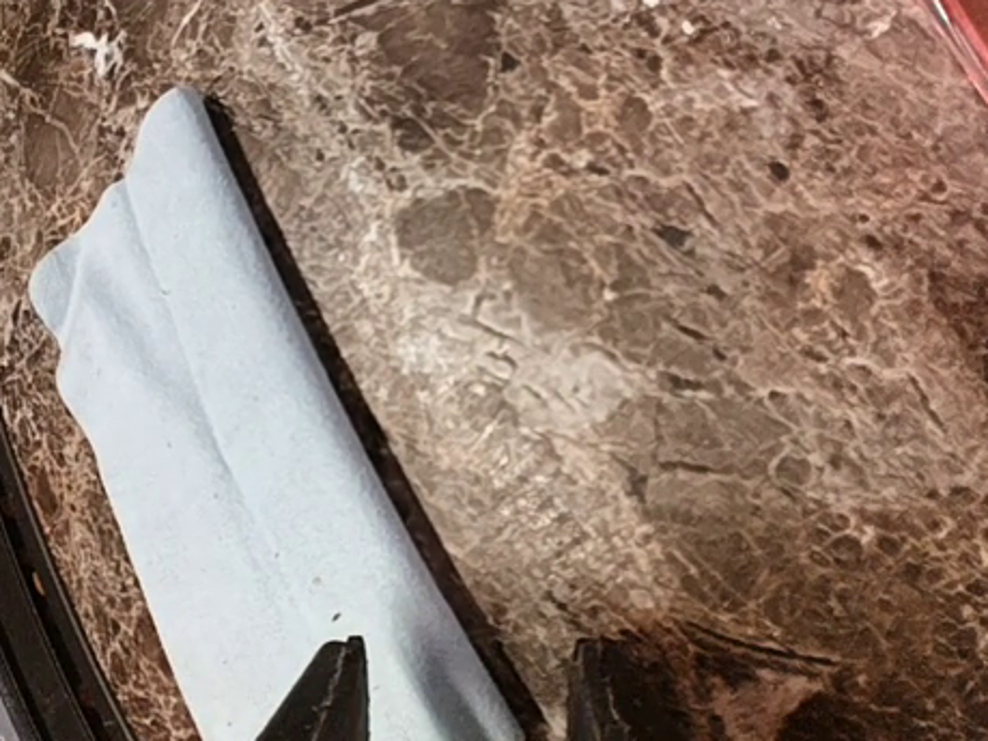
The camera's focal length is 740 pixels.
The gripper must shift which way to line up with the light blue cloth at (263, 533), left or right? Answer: left
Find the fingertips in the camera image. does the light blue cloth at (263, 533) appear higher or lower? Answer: Higher.
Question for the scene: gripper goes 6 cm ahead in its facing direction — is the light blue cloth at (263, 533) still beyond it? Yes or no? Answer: No.
